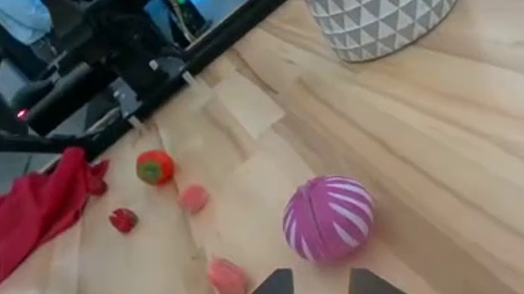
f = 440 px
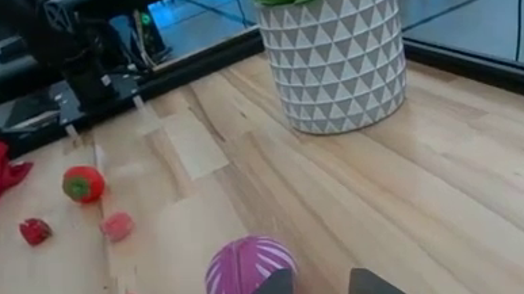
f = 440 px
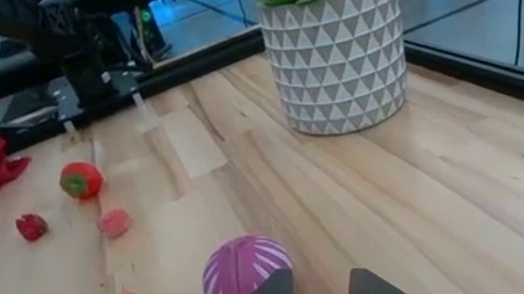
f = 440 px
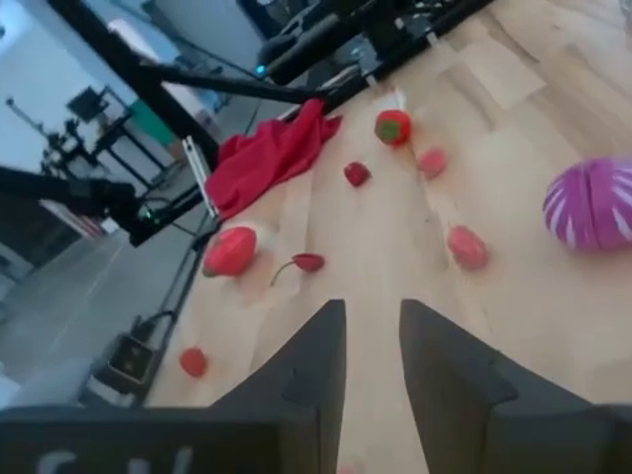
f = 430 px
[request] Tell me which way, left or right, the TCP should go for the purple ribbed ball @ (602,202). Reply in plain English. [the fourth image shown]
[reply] Confirmed: right.
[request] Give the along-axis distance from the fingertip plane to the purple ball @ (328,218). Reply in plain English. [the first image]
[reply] Approx. 13.1cm.
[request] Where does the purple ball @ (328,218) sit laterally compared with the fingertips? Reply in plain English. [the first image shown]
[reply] 1.3cm to the right, more or less.
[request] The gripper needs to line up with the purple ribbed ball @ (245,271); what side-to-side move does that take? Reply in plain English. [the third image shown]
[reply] It's 3.3cm to the left.
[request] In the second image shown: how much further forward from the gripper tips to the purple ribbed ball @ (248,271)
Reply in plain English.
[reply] Roughly 12.8cm.
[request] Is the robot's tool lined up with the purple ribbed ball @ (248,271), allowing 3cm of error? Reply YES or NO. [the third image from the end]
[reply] NO
